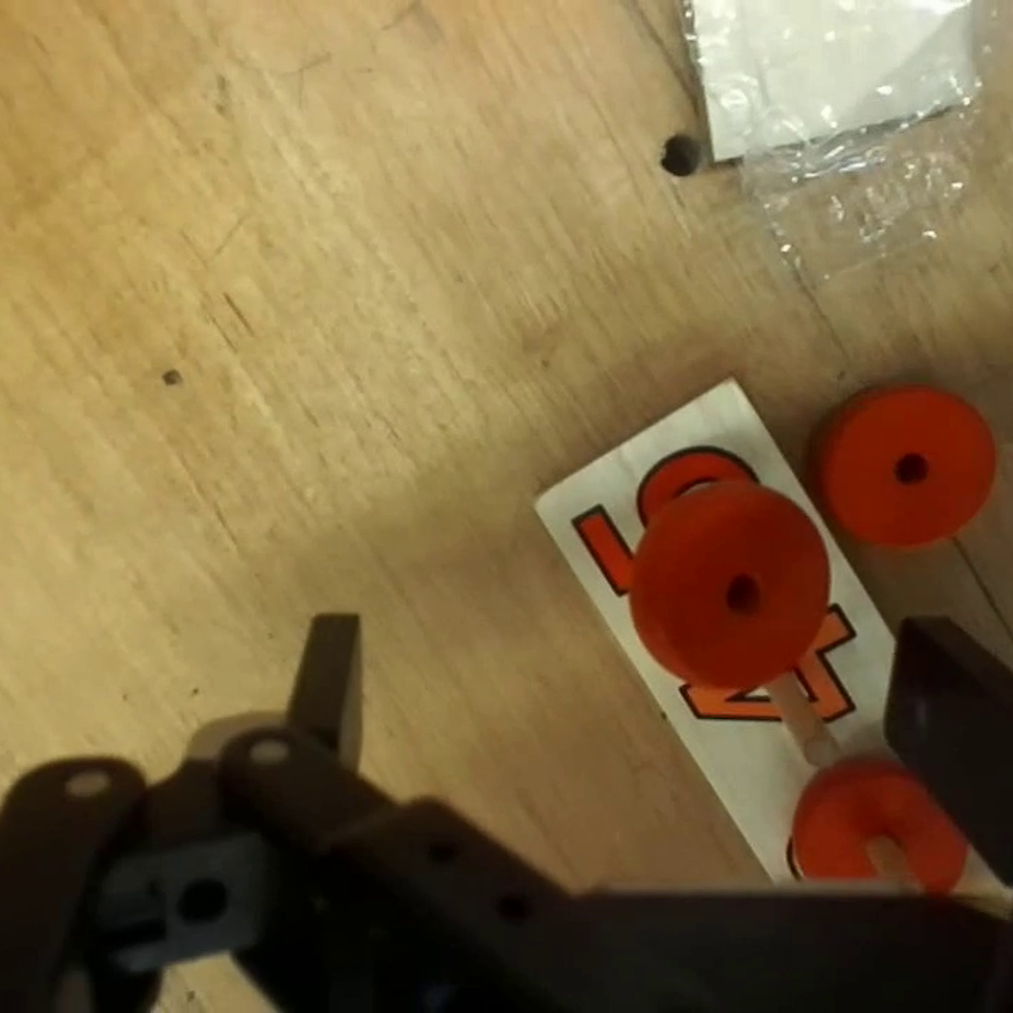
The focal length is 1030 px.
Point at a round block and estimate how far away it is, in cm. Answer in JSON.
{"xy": [903, 448], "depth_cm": 22.6}
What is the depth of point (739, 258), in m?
0.235
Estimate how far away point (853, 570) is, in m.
0.241
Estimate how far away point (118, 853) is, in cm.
10.1
